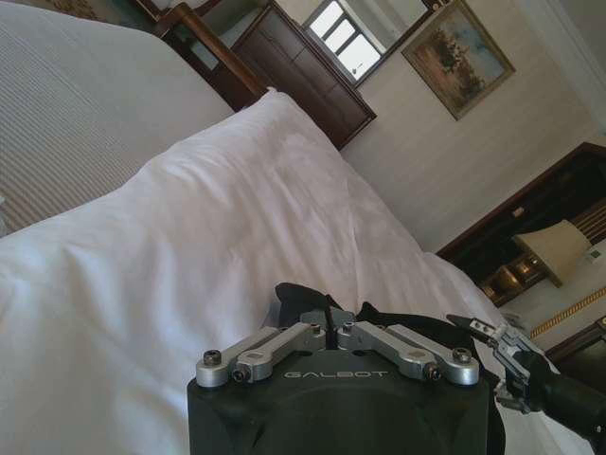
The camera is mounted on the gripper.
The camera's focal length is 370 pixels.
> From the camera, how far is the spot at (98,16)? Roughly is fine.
approx. 2.3 m
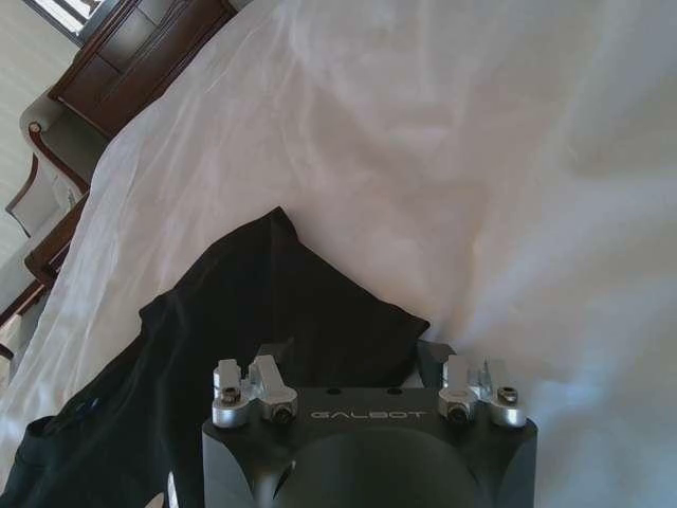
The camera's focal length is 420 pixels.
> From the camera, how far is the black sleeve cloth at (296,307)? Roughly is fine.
approx. 0.3 m
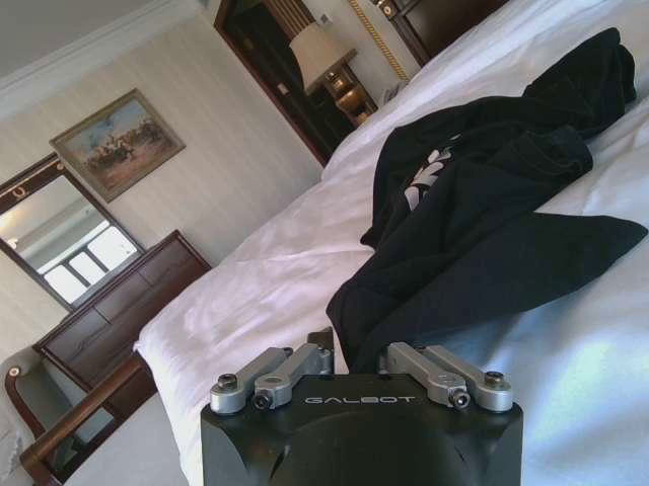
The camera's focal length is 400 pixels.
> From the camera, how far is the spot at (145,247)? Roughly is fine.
approx. 3.2 m
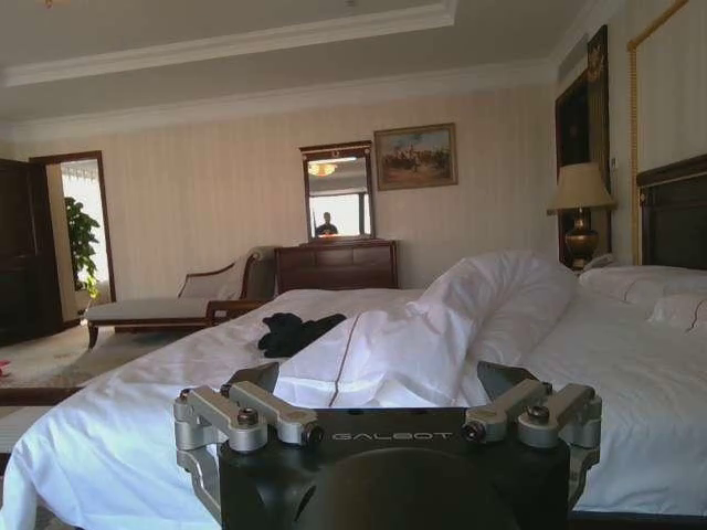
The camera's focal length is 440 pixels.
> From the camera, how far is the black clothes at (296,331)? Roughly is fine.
approx. 1.2 m
